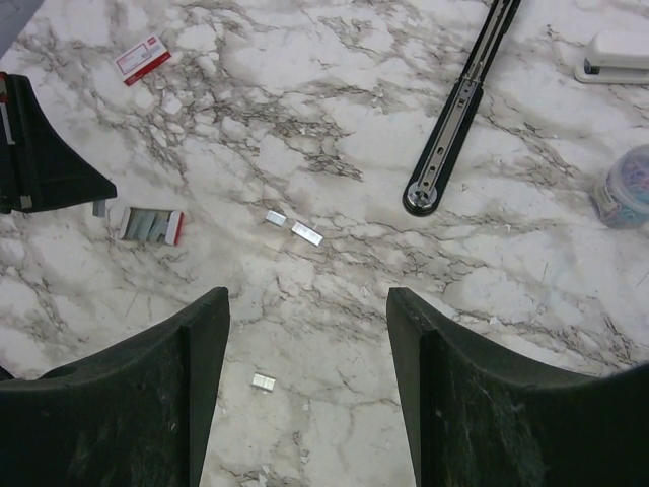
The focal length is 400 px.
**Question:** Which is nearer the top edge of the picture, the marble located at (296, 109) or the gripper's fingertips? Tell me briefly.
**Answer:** The marble located at (296, 109) is nearer the top of the picture than the gripper's fingertips.

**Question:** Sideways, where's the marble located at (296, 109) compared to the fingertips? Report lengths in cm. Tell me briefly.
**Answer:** My estimate is 2.2 cm left.

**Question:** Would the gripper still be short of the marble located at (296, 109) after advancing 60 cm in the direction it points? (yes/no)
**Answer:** no

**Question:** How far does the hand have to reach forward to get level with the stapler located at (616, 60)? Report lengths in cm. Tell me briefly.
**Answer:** About 29.2 cm, forward only.

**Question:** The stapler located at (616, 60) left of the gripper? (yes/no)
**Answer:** no

